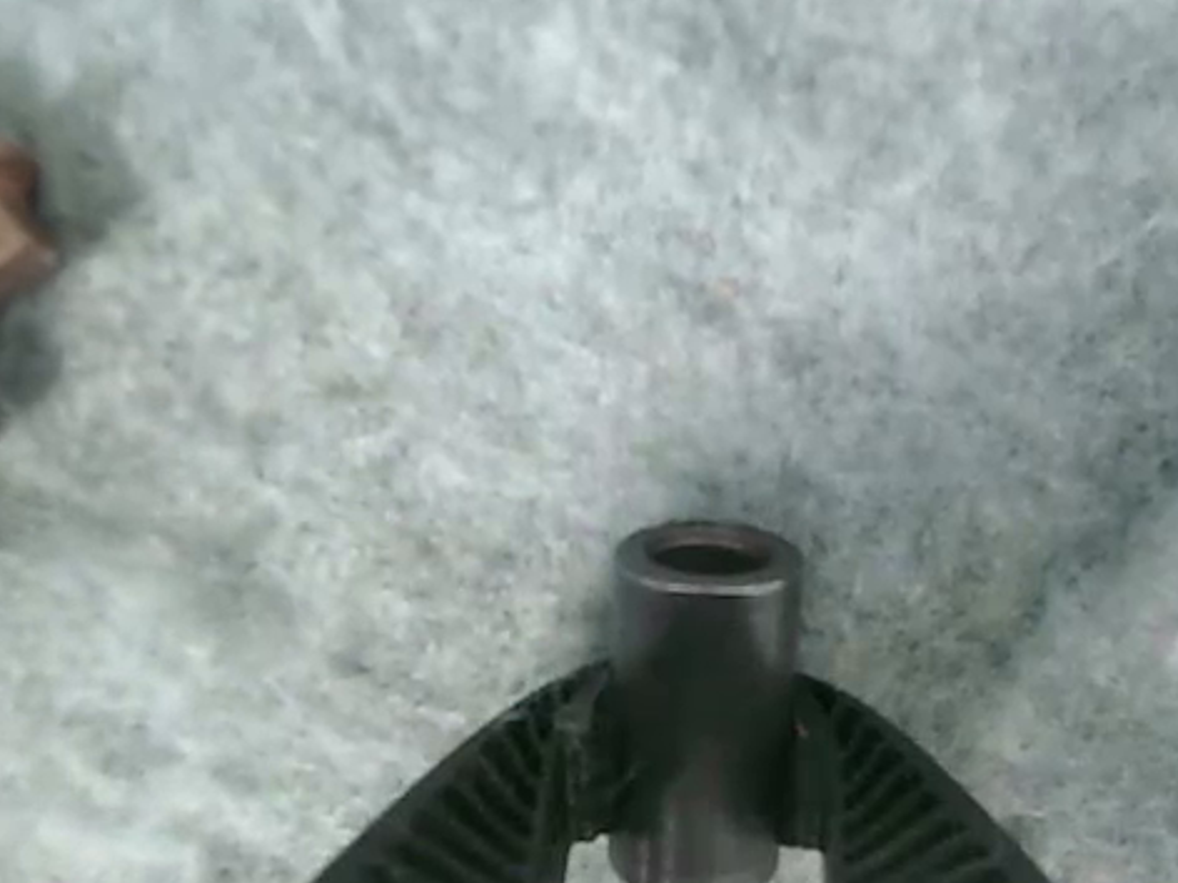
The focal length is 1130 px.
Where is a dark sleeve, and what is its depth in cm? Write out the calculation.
Location: (705, 647)
Edge pixels: (623, 710), (793, 714)
Size in pixels = √((793 − 623)² + (714 − 710)²) = 170 px
True size ≈ 1.6 cm
Depth = focal length × true size ÷ size in pixels = 1130 × 1.6 ÷ 170 = 10.6 cm
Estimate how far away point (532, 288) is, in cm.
10.8
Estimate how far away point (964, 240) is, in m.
0.108
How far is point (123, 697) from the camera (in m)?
0.120
